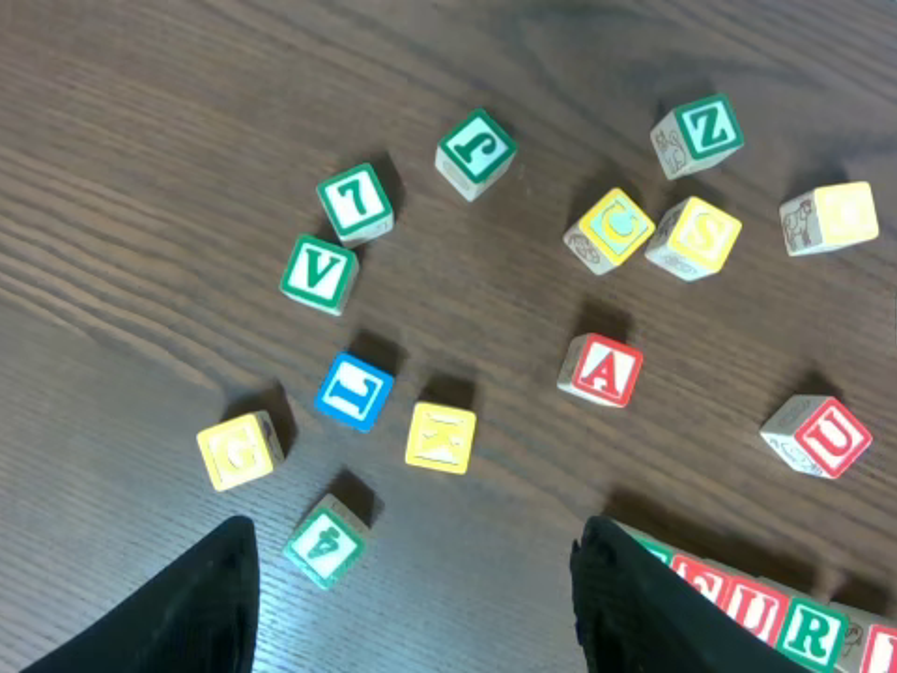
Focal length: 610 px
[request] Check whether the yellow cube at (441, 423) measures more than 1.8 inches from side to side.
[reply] no
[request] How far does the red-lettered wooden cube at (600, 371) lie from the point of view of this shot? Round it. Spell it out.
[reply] twelve inches
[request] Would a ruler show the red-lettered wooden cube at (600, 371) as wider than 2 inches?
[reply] no
